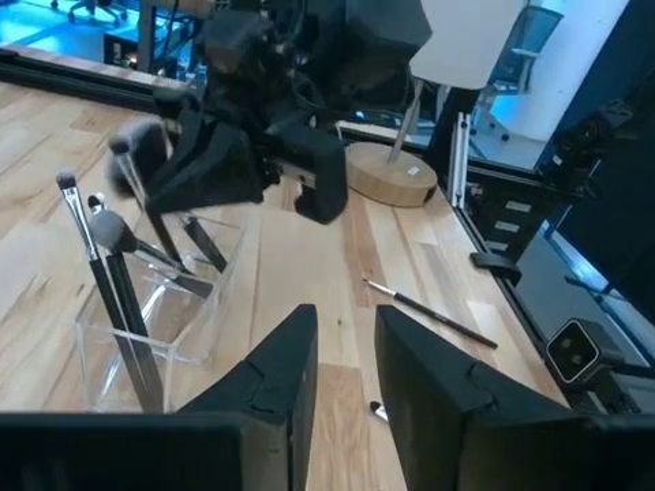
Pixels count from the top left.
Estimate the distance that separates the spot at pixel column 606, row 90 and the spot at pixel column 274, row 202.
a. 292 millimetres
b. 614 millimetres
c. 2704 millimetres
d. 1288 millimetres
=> c. 2704 millimetres
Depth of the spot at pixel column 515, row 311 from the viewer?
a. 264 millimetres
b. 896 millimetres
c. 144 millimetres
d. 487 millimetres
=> d. 487 millimetres
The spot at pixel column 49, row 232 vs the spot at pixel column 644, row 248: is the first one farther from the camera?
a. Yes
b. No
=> b. No
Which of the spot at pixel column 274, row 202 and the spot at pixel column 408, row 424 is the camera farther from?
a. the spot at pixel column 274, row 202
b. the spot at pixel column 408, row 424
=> a. the spot at pixel column 274, row 202
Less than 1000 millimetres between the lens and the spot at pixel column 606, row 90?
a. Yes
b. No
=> b. No
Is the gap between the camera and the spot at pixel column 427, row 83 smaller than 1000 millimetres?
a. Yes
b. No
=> a. Yes
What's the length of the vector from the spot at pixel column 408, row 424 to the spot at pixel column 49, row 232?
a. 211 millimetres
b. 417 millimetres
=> b. 417 millimetres
